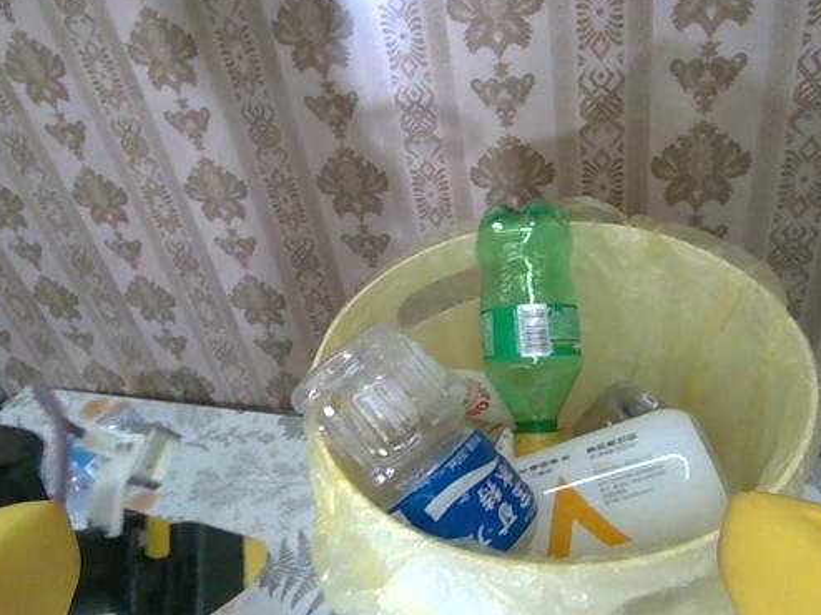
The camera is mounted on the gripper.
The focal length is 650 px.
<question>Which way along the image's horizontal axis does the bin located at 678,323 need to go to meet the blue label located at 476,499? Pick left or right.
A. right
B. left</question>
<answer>B. left</answer>
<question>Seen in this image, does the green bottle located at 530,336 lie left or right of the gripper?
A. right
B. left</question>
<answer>A. right</answer>
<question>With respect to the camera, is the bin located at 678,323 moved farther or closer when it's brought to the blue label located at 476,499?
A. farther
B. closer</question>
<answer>B. closer</answer>
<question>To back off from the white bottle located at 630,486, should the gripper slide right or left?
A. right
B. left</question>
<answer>B. left</answer>
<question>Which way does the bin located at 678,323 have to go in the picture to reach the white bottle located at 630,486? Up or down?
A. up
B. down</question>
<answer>B. down</answer>
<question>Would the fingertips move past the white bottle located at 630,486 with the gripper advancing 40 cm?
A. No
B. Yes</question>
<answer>B. Yes</answer>
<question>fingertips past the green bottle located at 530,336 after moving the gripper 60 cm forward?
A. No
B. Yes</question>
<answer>B. Yes</answer>
